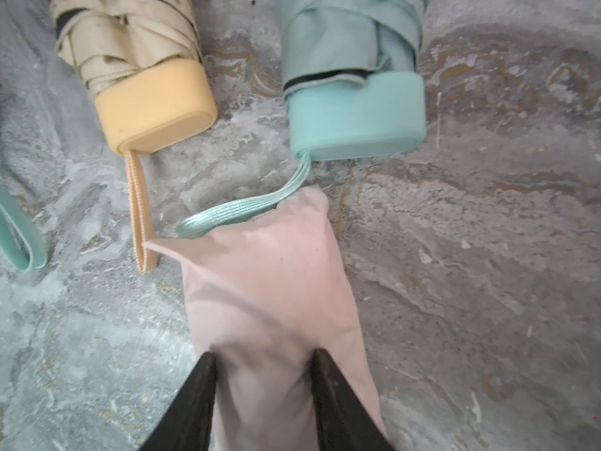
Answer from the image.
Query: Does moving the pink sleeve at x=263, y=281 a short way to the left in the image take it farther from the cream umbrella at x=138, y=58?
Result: No
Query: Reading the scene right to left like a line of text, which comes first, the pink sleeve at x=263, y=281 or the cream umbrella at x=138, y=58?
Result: The pink sleeve
